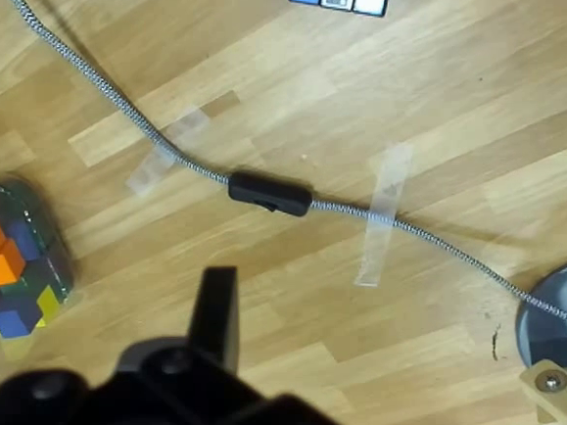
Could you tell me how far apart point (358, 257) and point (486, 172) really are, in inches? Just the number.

5

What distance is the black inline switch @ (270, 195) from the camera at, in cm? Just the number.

51

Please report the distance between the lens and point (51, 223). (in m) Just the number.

0.57

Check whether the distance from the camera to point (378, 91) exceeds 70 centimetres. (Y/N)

N.

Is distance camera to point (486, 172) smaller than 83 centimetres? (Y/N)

Y.

